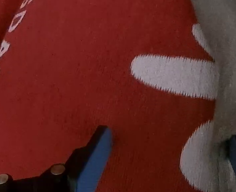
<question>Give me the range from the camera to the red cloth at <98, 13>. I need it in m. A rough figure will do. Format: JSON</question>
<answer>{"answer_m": 0.17}</answer>
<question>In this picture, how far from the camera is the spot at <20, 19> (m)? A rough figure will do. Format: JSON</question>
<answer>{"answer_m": 0.21}</answer>
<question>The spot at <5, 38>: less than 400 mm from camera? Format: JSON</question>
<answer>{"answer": true}</answer>
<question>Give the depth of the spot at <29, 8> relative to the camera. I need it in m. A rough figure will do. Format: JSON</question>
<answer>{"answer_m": 0.21}</answer>
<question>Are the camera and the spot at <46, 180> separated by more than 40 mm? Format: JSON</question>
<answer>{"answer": true}</answer>
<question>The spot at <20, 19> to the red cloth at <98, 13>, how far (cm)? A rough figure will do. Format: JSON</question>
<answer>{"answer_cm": 11}</answer>
